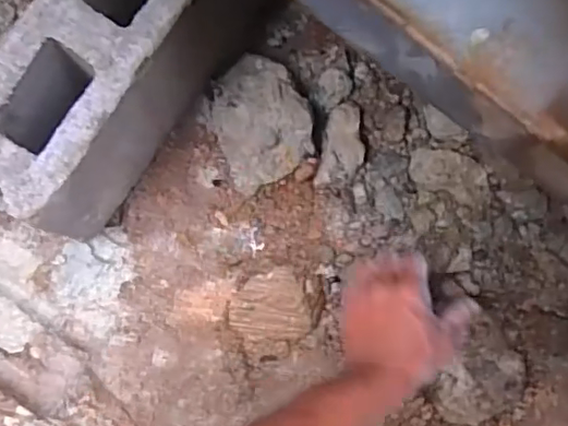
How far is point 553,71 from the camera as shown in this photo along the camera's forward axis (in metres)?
0.227

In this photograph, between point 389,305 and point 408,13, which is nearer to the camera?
point 408,13

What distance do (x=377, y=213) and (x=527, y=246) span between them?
0.567 feet

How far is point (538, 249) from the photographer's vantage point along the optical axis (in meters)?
0.669

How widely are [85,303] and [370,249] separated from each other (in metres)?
0.306

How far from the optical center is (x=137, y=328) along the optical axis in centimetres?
62.8

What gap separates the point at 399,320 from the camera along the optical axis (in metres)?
0.520

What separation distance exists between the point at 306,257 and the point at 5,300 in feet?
1.042

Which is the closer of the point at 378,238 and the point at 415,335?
the point at 415,335

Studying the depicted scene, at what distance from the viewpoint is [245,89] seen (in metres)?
0.628

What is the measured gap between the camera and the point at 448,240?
643 millimetres

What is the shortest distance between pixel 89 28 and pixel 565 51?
1.146 ft

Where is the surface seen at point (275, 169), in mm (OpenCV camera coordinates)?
(-9, -44, 631)

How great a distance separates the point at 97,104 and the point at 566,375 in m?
0.535

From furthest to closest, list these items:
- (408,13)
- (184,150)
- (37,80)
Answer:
(184,150) → (37,80) → (408,13)

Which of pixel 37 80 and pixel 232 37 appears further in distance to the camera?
pixel 232 37

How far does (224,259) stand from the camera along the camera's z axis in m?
0.631

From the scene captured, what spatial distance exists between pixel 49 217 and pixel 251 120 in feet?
0.746

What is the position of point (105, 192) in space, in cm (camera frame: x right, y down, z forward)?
(-16.4, -1.8, 55.5)

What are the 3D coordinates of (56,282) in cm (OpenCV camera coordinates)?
(-23.6, 7.2, 62.3)

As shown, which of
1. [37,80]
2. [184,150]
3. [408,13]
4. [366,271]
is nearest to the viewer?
[408,13]

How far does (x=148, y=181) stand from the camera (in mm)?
638

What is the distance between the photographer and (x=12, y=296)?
0.624 metres
